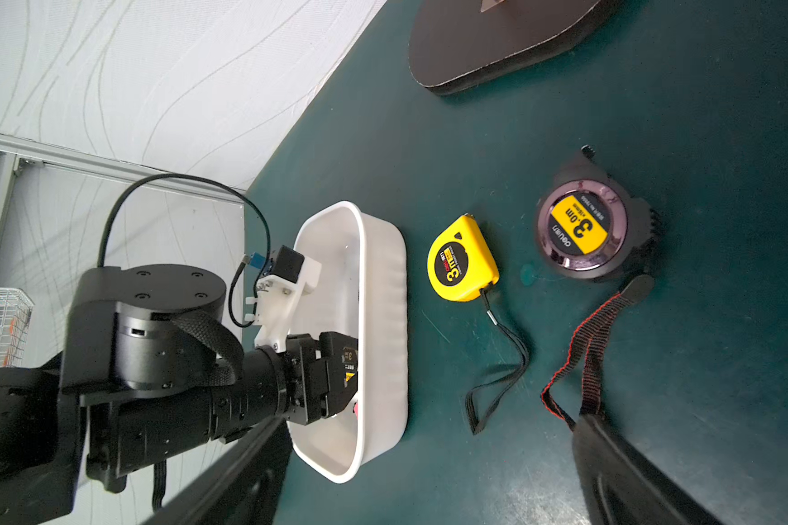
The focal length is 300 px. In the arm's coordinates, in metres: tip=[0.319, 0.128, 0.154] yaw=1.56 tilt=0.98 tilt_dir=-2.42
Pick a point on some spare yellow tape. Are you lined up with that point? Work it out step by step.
Spare yellow tape: at (460, 258)
Going straight down, the gripper lands at: (582, 385)
Offset right in the image: about -0.076 m
Offset up in the image: about 0.085 m
Image right, in the arm's axes = (cos(yaw), sin(yaw)) = (cos(1.56), sin(1.56)) = (0.011, 1.000)
Image up, in the arm's axes = (-sin(yaw), cos(yaw)) = (-1.000, 0.011)
Move = offset right * image right + offset up * image up = -0.076 * (0.011, 1.000) + 0.085 * (-1.000, 0.011) = (-0.086, -0.075) m
New position = tip + move = (0.319, 0.128) + (-0.086, -0.075) = (0.233, 0.053) m
Distance to move = sqrt((-0.086)^2 + (-0.075)^2) = 0.114 m
Lined up (within 0.02 m)? 0.114 >= 0.02, so no
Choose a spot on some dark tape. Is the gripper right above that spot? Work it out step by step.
Dark tape: at (583, 229)
Going straight down, the gripper lands at: (582, 385)
Offset right in the image: about 0.019 m
Offset up in the image: about 0.083 m
Image right, in the arm's axes = (cos(yaw), sin(yaw)) = (cos(1.56), sin(1.56)) = (0.011, 1.000)
Image up, in the arm's axes = (-sin(yaw), cos(yaw)) = (-1.000, 0.011)
Move = offset right * image right + offset up * image up = 0.019 * (0.011, 1.000) + 0.083 * (-1.000, 0.011) = (-0.083, 0.020) m
New position = tip + move = (0.319, 0.128) + (-0.083, 0.020) = (0.236, 0.148) m
Distance to move = sqrt((-0.083)^2 + 0.020^2) = 0.085 m
Lined up (within 0.02 m)? 0.085 >= 0.02, so no
